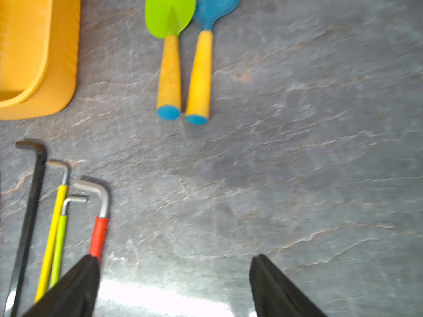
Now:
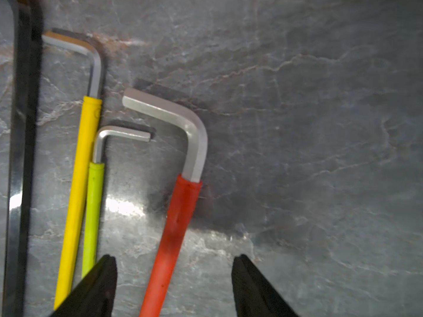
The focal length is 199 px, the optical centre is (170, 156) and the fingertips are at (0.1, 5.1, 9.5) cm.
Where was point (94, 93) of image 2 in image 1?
[63, 183]
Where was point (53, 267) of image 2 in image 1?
[36, 283]
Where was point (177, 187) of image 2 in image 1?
[96, 222]
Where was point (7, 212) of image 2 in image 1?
[17, 250]
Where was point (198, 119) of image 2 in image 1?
[103, 189]
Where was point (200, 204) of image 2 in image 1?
[110, 231]
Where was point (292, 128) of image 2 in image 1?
[145, 188]
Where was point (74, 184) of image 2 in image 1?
[51, 227]
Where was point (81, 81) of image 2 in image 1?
[59, 179]
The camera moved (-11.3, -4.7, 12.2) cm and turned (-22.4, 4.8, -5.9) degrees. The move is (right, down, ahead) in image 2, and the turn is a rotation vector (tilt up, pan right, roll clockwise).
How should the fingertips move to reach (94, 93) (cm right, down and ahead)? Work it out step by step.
Match in image 1: (63, 183)
Lens distortion: small
Corrected for the turn = (63, 183) rotated by (22.4, -4.8, 5.9) degrees = (38, 90)
Shift in x = 38 - 94 = -56 px
Pixels from centre = 38 - 170 = -132 px
Depth = (focal length * move right - pixels from centre * move ahead) / shift = (199 * (-11.3) - (-132) * 12.2) / (-56) = (-2248.7 - (-1610.4)) / (-56) = -638.3 / (-56) = 11.4 cm
Right of the camera ≈ -4.4 cm
Down from the camera ≈ -3.4 cm
Offset = (right, down, depth) - fingertips = (-4.4, -3.4, 11.4) - (0.1, 5.1, 9.5) = (-4.5, -8.5, 1.9) cm
Would closing now pinch that exact spot? no
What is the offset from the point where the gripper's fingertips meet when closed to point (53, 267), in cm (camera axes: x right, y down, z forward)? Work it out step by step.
Match in image 1: (36, 283)
Lens distortion: small
Corrected for the turn = (36, 283) rotated by (22.4, -4.8, 5.9) degrees = (24, 183)
Shift in y = 183 - 267 = -84 px
Pixels from centre = 183 - 156 = 27 px
Depth = (focal length * move down - pixels from centre * move ahead) / shift = (199 * (-4.7) - 27 * 12.2) / (-84) = (-935.3 - 329.4) / (-84) = -1264.7 / (-84) = 15.1 cm
Right of the camera ≈ -9.0 cm
Down from the camera ≈ 7.9 cm
Offset = (right, down, depth) - fingertips = (-9.0, 7.9, 15.1) - (0.1, 5.1, 9.5) = (-9.1, 2.8, 5.6) cm
Would closing now pinch that exact spot? no
